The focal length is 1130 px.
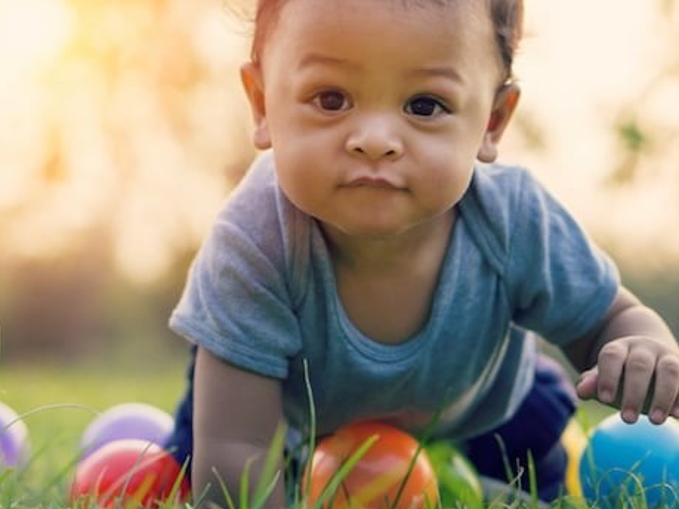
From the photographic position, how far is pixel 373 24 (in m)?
2.02

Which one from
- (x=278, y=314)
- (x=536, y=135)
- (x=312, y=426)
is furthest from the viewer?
(x=536, y=135)

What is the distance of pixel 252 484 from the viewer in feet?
7.08

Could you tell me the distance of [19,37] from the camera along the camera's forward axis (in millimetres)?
12548

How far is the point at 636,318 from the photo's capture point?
7.93 ft

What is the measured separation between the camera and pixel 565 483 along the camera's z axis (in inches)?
115

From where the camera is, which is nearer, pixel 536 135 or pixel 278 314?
pixel 278 314

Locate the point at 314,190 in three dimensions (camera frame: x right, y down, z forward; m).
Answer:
(-0.05, -0.12, 2.12)

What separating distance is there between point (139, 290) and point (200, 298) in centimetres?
1198

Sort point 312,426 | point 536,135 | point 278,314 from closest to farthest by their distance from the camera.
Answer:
point 312,426
point 278,314
point 536,135

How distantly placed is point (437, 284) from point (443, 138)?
0.45 m

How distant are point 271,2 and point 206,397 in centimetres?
79

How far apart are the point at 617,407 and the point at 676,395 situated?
4.1 inches

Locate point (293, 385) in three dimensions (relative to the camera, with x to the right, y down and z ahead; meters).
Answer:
(-0.10, 0.29, 2.55)

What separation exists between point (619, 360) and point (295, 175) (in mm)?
681

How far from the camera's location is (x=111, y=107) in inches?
563

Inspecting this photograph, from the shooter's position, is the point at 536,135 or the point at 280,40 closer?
the point at 280,40

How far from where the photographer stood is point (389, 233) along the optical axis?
2.17 metres

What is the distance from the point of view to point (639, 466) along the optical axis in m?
2.49

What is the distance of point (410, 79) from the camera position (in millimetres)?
2051

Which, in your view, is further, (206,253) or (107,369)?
(107,369)

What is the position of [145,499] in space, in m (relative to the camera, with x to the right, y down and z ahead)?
(-0.42, 0.53, 2.43)

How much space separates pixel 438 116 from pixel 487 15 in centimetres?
23
